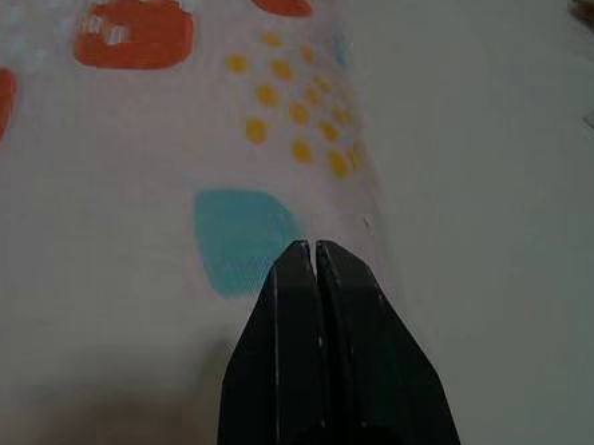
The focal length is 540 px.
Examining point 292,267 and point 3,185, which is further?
point 3,185

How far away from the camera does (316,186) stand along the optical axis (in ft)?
0.88

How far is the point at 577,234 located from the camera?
17.98 inches

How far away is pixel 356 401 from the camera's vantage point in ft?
0.23

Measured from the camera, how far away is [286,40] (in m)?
0.32

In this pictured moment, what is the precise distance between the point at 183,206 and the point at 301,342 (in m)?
0.17

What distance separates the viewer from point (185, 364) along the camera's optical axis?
21.1 cm

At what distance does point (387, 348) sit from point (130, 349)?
15.3cm

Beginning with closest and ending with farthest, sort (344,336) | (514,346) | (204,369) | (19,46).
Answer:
1. (344,336)
2. (204,369)
3. (19,46)
4. (514,346)

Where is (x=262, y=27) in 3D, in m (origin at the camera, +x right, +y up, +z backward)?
(-0.020, 0.117, -0.319)

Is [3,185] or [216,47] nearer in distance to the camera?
[3,185]

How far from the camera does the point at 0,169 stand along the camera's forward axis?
22.8cm

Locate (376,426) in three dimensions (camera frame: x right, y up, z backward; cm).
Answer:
(1.0, -2.5, -6.8)

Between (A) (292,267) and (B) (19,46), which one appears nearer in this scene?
(A) (292,267)

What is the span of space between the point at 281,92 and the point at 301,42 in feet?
0.19

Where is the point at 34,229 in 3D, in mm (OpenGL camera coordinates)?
(-107, -3, -217)

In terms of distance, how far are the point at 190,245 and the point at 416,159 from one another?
0.29 m

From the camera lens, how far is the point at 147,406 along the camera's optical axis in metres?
0.21

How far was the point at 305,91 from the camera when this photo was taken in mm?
304

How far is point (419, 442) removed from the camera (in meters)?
0.07

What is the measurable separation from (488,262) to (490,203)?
0.06 meters

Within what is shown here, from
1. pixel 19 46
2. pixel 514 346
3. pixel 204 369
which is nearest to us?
pixel 204 369
